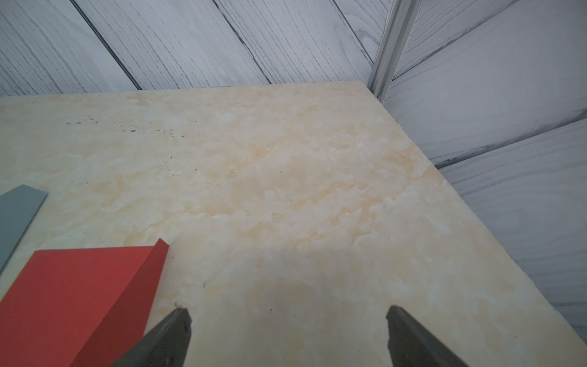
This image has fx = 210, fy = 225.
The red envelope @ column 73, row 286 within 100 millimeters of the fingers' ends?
no

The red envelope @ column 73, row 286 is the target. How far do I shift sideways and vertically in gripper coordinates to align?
left by 152 millimeters and down by 29 millimeters

